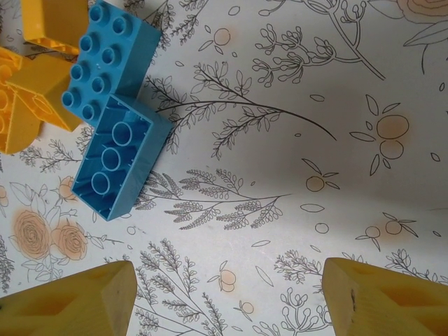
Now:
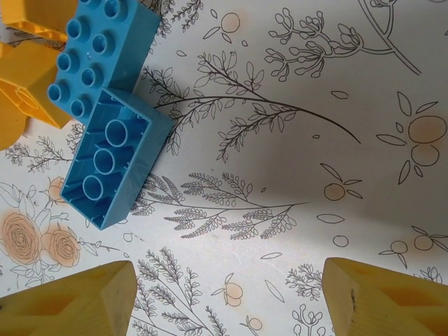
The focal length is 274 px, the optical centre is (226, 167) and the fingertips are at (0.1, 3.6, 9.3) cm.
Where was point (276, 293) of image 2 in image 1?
[265, 278]
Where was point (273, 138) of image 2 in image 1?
[260, 137]
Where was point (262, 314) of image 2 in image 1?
[253, 298]
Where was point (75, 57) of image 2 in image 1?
[86, 68]
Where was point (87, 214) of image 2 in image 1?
[95, 207]
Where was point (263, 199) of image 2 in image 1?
[253, 192]
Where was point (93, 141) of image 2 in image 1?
[101, 142]
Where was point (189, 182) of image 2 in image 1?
[187, 178]
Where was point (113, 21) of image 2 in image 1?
[120, 36]
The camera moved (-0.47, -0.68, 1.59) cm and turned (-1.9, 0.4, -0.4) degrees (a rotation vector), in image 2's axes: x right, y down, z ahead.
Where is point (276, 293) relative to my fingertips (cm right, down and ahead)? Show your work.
Match in image 1: (265, 278)
Lens distortion: small
Corrected for the turn = (265, 278) rotated by (1.9, -0.4, 0.4) degrees = (262, 268)
Parallax in y = 268 − 293 = -25 px
Pixels from centre = 268 − 167 = 101 px
Depth = (focal length × move down − pixels from centre × move ahead) ÷ parallax = (274 × (-0.68) − 101 × 1.59) ÷ (-25) = (-186.32 − 160.59) ÷ (-25) = -346.91 ÷ (-25) = 13.9 cm
Right of the camera = (x − centre x) × depth ÷ focal length = (276 − 226) × 13.9 ÷ 274 = 2.5 cm
Down from the camera = (y − centre y) × depth ÷ focal length = (293 − 167) × 13.9 ÷ 274 = 6.4 cm
Offset = (right, down, depth) − fingertips = (2.5, 6.4, 13.9) − (0.1, 3.6, 9.3) = (2.4, 2.8, 4.6) cm
Between the fingers? no
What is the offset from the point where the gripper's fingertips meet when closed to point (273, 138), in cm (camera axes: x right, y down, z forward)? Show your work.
Match in image 1: (260, 137)
Lens distortion: small
Corrected for the turn = (260, 137) rotated by (1.9, -0.4, 0.4) degrees = (258, 128)
Parallax in x = 258 − 273 = -15 px
Pixels from centre = 258 − 226 = 32 px
Depth = (focal length × move right − pixels from centre × move ahead) ÷ parallax = (274 × (-0.47) − 32 × 1.59) ÷ (-15) = (-128.78 − 50.88) ÷ (-15) = -179.66 ÷ (-15) = 12.0 cm
Right of the camera = (x − centre x) × depth ÷ focal length = (273 − 226) × 12.0 ÷ 274 = 2.1 cm
Down from the camera = (y − centre y) × depth ÷ focal length = (138 − 167) × 12.0 ÷ 274 = -1.3 cm
Offset = (right, down, depth) − fingertips = (2.1, -1.3, 12.0) − (0.1, 3.6, 9.3) = (2.0, -4.9, 2.7) cm
Between the fingers? no
